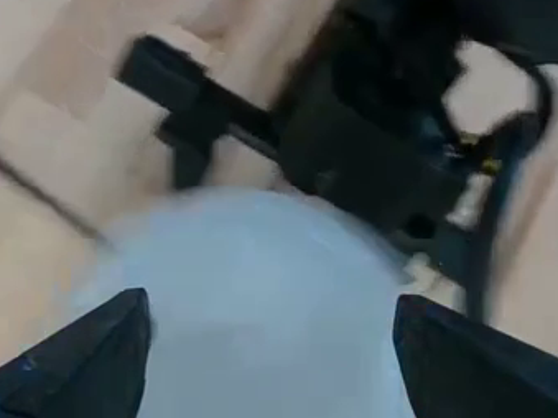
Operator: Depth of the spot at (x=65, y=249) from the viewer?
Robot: 28.0 cm
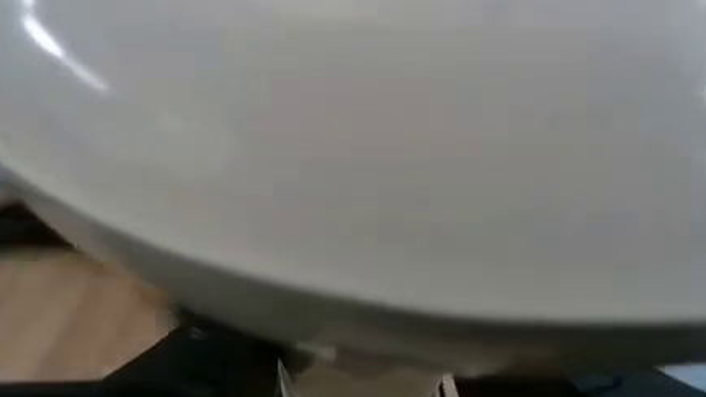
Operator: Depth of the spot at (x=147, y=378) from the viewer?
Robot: 6.2 cm
